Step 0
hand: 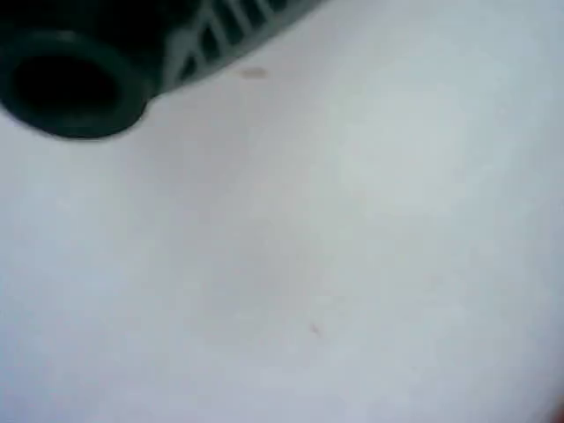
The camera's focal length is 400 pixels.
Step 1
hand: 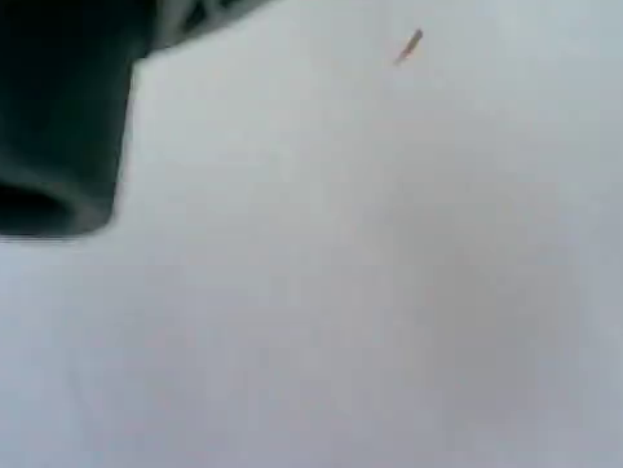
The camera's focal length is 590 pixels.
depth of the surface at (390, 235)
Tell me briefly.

Depth: 19.7 cm.

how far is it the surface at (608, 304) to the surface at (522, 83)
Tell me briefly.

About 7.6 cm, straight-line.

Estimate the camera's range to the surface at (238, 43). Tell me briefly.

Around 19.2 cm.

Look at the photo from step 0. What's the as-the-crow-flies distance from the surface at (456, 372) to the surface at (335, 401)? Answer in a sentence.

The distance is about 6.5 cm.

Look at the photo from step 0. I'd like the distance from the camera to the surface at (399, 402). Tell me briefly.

20.0 cm.

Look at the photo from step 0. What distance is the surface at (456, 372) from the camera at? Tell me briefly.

Close to 20.7 cm.

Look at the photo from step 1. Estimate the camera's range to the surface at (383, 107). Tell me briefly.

18.8 cm or so.

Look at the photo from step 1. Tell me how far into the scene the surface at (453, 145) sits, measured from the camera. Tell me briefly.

Close to 18.6 cm.

